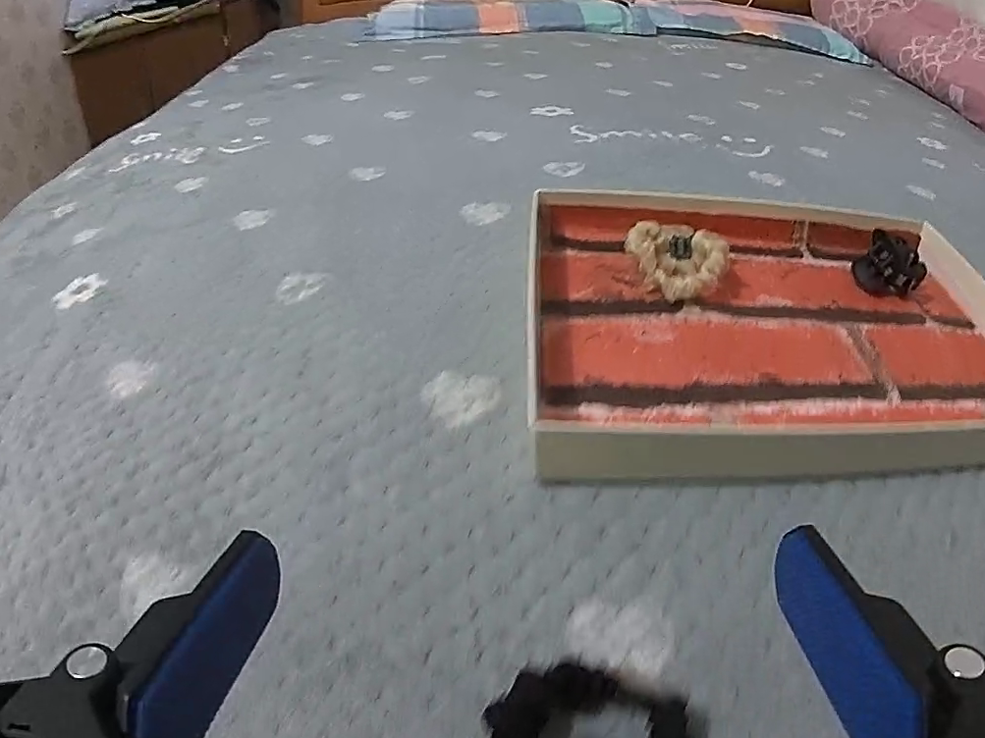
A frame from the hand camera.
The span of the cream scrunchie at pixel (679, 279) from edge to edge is 0.06 meters.
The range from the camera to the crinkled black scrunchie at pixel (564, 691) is 0.18 meters.
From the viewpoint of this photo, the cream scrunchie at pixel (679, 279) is 0.36 meters away.
